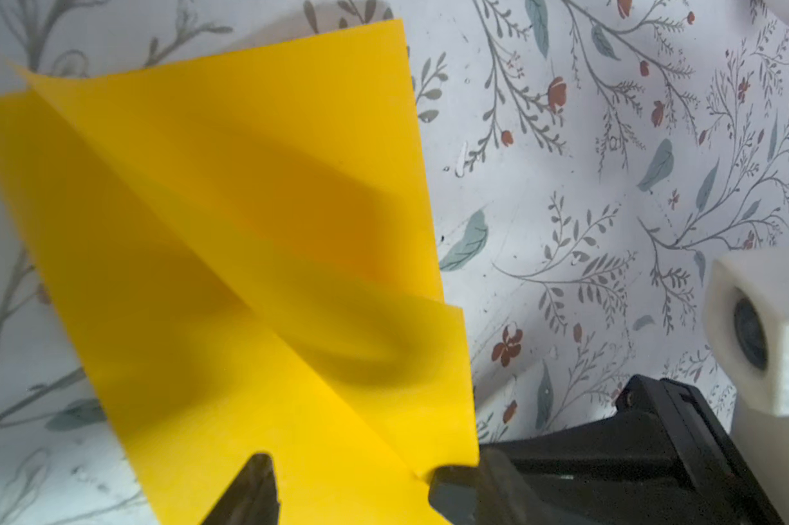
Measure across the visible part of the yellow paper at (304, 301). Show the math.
Physical span: about 10.0 cm
Endpoints: (70, 336), (440, 282)
Span in the image = sqrt((440 - 70)^2 + (336 - 282)^2) = 374 px
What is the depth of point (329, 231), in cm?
11.8
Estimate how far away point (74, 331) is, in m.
0.09
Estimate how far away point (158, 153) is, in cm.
9.4
